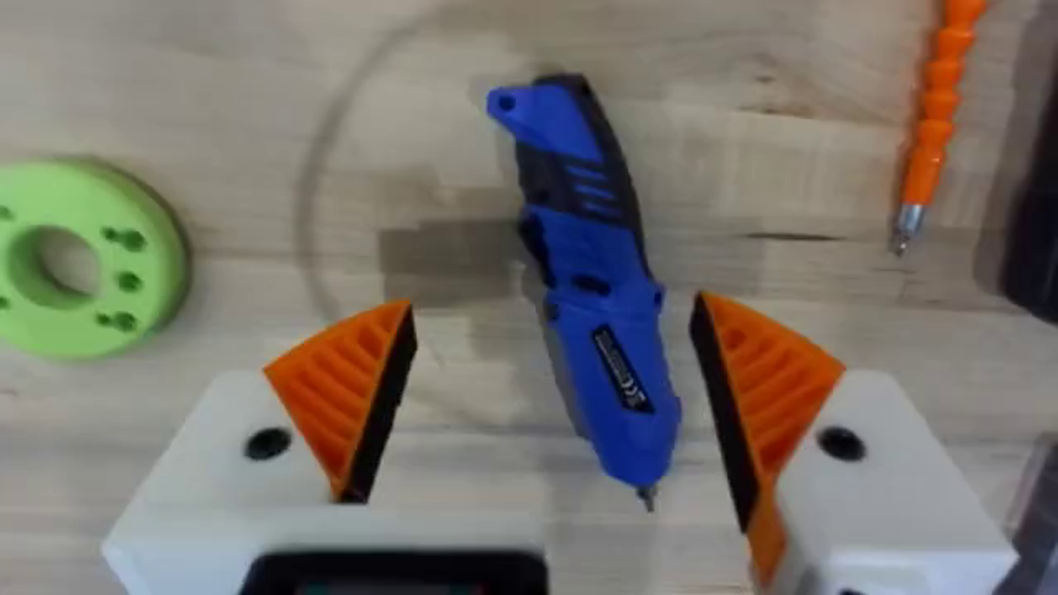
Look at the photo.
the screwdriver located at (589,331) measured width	5.2 centimeters.
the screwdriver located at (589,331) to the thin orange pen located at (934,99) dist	19.8 centimeters.
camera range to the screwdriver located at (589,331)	27.0 centimeters.
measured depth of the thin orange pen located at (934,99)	28.6 centimeters.
